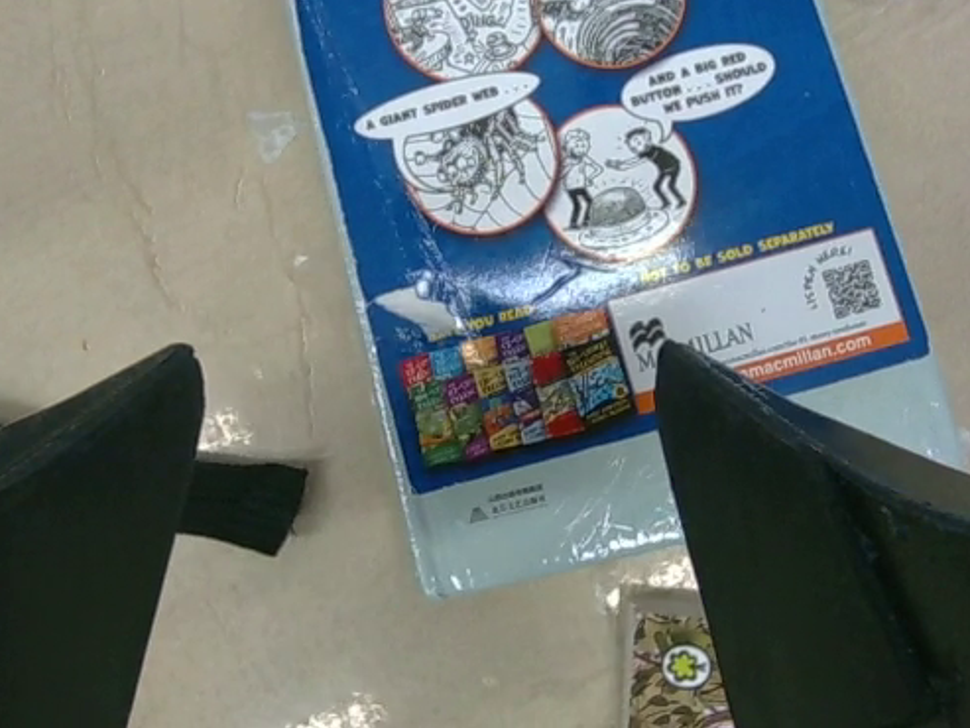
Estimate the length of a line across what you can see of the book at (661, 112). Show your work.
True size ≈ 12.9 cm
Edge pixels: (333, 194), (839, 69)
Size in pixels = √((839 - 333)² + (194 - 69)²) = 521 px
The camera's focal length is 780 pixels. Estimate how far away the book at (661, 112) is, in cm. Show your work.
Depth = focal length × true size / size in pixels = 780 × 12.9 / 521 = 19.3 cm
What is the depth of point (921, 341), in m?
0.18
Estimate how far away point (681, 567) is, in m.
0.22
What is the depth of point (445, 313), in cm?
18.8
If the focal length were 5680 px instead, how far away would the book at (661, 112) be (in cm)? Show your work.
Depth = focal length × true size / size in pixels = 5680 × 12.9 / 521 = 140.6 cm
